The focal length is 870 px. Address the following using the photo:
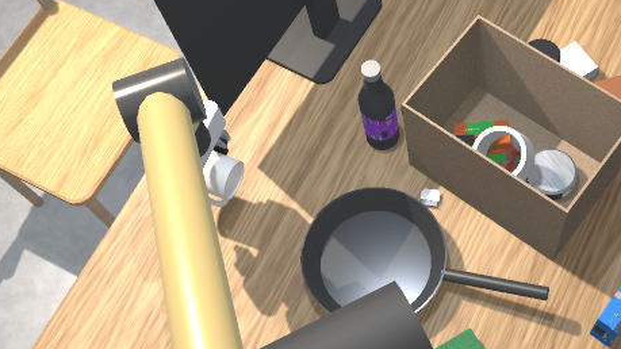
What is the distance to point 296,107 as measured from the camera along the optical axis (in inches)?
63.12

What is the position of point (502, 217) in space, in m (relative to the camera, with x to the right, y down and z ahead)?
(0.315, 0.070, 1.406)

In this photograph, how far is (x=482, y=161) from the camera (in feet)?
4.197

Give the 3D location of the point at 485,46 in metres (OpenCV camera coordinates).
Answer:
(0.289, -0.212, 1.425)

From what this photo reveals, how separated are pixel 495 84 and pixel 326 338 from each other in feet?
3.238

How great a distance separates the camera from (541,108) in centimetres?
145.6

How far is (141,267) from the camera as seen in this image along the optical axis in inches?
59.95

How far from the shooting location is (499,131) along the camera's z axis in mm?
1369

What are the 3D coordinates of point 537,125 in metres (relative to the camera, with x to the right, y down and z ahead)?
(0.401, -0.087, 1.509)

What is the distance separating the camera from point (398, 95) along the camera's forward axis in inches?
62.23

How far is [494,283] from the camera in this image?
134.9 centimetres

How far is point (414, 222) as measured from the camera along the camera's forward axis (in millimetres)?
1467

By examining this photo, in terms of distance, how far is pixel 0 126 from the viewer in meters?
2.115
